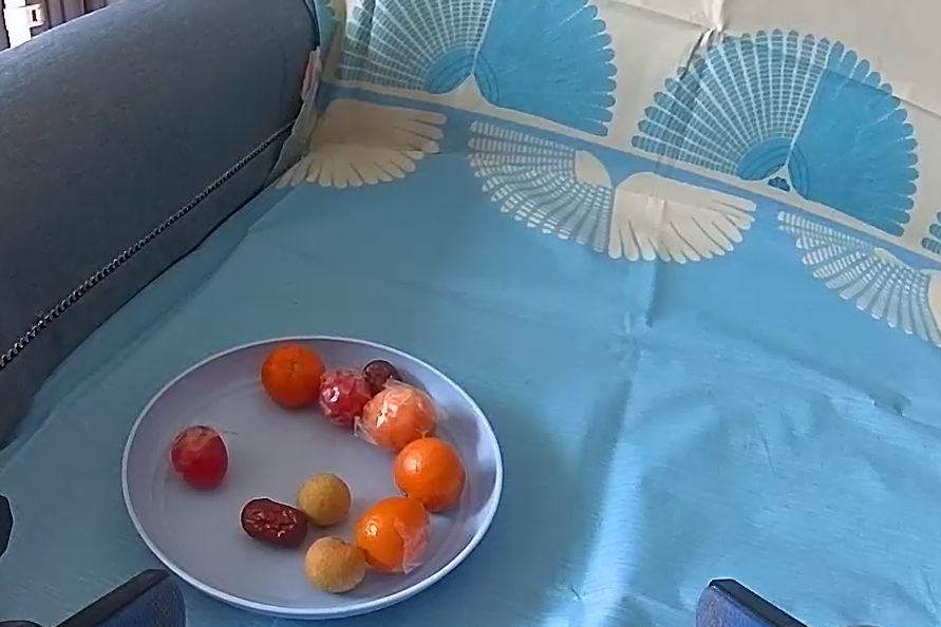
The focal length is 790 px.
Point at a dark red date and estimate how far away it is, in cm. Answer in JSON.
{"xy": [280, 525], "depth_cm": 37.7}
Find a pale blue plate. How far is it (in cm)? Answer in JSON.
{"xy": [192, 529], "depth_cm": 38.6}
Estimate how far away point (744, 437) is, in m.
0.474
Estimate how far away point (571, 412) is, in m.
0.484
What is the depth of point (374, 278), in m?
0.571
